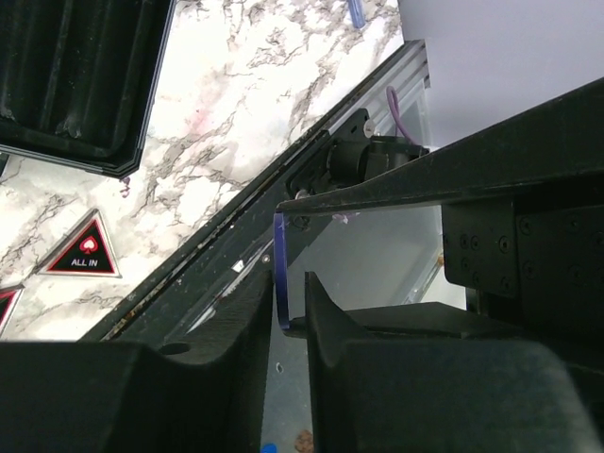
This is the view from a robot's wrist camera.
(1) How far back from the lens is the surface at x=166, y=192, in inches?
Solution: About 14.7 inches
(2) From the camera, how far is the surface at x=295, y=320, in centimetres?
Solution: About 15.6 centimetres
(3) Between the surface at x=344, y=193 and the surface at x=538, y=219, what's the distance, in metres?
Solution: About 0.065 metres
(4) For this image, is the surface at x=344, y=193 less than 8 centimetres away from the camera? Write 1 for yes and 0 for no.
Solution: 0
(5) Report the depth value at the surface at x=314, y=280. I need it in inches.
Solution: About 5.2 inches
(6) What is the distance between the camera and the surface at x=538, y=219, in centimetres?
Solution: About 11.9 centimetres
